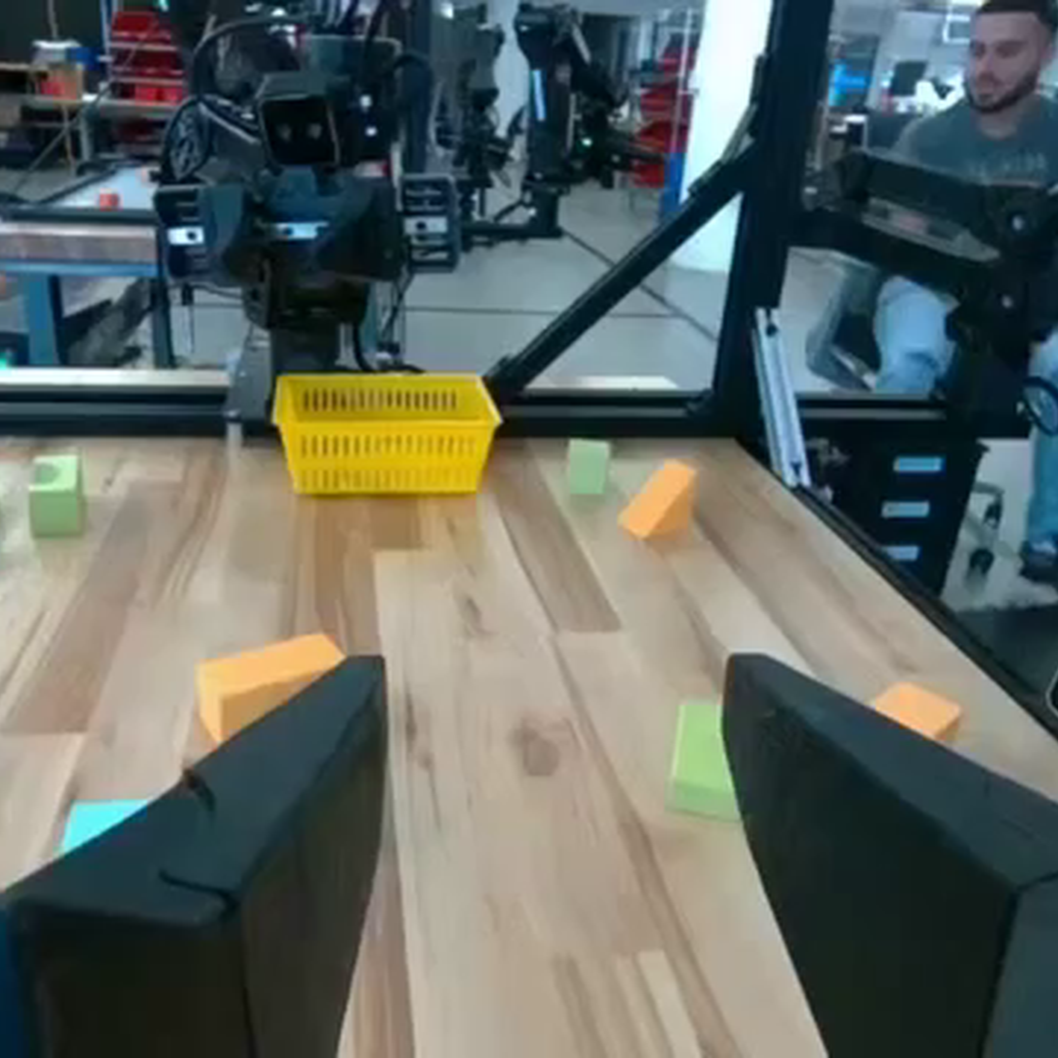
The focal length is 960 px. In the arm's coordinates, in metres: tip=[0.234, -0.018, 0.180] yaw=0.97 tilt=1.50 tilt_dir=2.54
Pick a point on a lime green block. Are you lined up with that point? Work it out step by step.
Lime green block: pixel (700, 794)
Going straight down, the gripper lands: below the image
Error right in the image ≈ 0.089 m
Error up in the image ≈ 0.221 m
Image right, in the arm's axes = (cos(yaw), sin(yaw)) = (cos(0.97), sin(0.97)) = (0.565, 0.825)
Image up, in the arm's axes = (-sin(yaw), cos(yaw)) = (-0.825, 0.565)
Move = error right × image right + error up × image up = 0.089 × (0.565, 0.825) + 0.221 × (-0.825, 0.565) = (-0.132, 0.198) m
Goal = tip + move = (0.234, -0.018) + (-0.132, 0.198) = (0.102, 0.180) m
Length of the move = √((-0.132)² + 0.198²) = 0.238 m
Lined up (within 0.02 m)? 0.238 ≥ 0.02, so no
